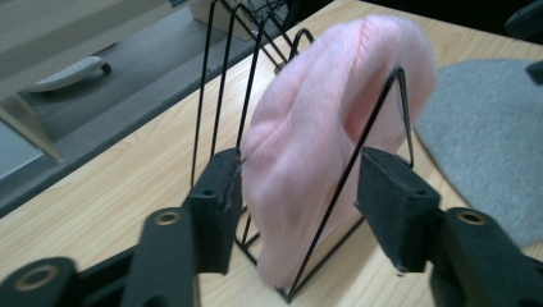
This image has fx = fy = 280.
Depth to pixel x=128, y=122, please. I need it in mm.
Around 1312 millimeters.

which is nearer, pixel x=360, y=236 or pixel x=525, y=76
It's pixel x=360, y=236.

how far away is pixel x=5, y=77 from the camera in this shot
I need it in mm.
Close to 977 millimeters.

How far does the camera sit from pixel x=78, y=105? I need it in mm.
Somewhere near 1441 millimeters.

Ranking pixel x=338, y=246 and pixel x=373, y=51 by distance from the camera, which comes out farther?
Pixel x=338, y=246 sits farther back.

